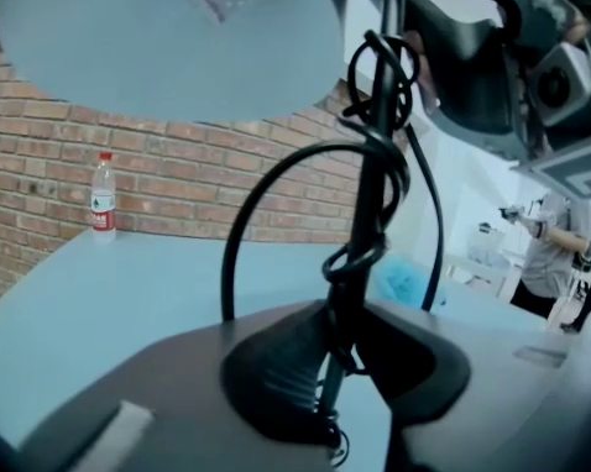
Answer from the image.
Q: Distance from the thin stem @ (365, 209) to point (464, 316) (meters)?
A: 0.555
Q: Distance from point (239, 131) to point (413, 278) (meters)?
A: 0.694
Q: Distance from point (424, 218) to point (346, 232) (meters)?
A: 0.394
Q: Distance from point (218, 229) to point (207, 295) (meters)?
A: 0.291
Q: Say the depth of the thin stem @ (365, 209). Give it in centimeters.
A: 9.3
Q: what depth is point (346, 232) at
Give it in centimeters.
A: 82.8
